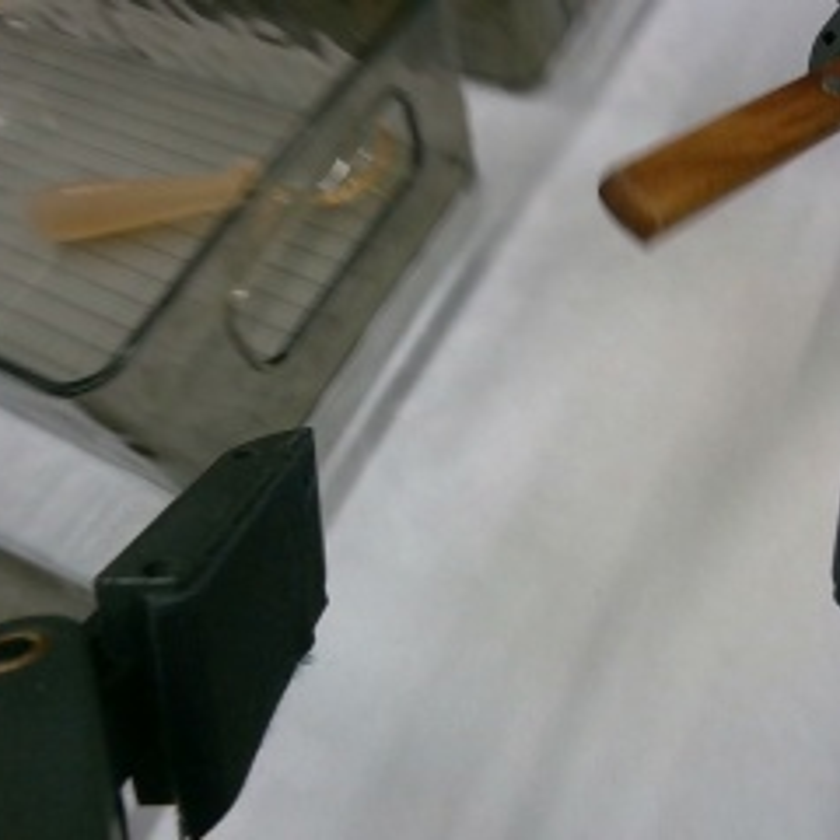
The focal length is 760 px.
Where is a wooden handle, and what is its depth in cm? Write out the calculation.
Pixel: (736, 148)
Edge pixels: (756, 102), (789, 160)
Apparent span = √((789 - 756)² + (160 - 102)²) = 67 px
Real span ≈ 1.4 cm
Depth = focal length · real span / apparent span = 760 · 1.4 / 67 = 15.9 cm
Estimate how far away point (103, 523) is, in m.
0.22
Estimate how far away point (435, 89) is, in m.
0.22
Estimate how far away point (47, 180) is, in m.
0.29
